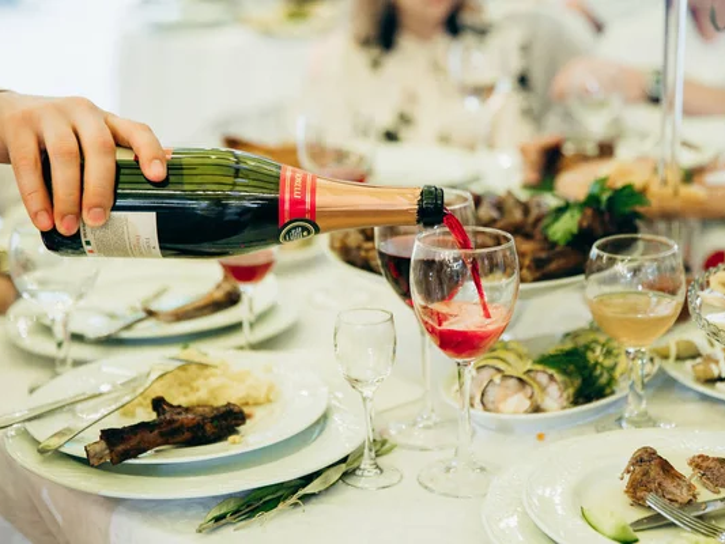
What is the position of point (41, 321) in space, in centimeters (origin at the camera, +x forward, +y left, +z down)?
(145, 49, 8)

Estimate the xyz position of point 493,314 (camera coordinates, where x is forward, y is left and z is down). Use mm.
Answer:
(967, -134, 44)

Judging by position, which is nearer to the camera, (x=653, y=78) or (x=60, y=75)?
(x=653, y=78)

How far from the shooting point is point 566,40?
11.5 feet

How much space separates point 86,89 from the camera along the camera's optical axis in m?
6.17

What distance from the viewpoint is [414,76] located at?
330 centimetres

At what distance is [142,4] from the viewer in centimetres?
497

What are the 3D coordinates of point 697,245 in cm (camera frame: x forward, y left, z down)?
(167, -59, -5)

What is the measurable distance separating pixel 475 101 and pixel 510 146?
1.21ft

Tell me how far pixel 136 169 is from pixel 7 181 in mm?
1043

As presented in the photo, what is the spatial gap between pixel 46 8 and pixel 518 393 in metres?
7.67

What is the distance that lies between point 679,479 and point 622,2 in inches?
166

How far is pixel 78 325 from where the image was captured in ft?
4.67

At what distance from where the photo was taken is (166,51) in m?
4.55

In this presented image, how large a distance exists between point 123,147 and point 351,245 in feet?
1.42

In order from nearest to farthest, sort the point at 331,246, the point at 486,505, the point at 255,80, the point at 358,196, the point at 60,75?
the point at 486,505
the point at 358,196
the point at 331,246
the point at 255,80
the point at 60,75

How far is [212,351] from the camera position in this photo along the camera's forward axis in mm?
1274

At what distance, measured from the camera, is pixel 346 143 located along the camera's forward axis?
7.06 feet

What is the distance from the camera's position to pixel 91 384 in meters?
1.20

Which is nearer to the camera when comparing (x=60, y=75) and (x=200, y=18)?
(x=200, y=18)

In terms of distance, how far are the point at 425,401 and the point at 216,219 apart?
0.34m

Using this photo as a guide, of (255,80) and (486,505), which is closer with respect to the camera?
(486,505)

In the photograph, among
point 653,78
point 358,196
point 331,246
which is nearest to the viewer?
point 358,196
